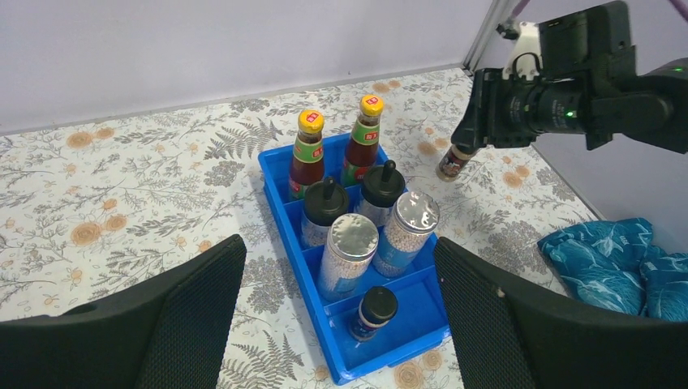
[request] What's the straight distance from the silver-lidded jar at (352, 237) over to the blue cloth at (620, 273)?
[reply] ~453 millimetres.
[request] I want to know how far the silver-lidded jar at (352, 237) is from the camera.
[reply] ~395 millimetres.
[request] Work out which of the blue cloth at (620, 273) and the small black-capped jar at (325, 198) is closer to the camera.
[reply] The small black-capped jar.
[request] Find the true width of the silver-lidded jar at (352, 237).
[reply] ~53 millimetres.
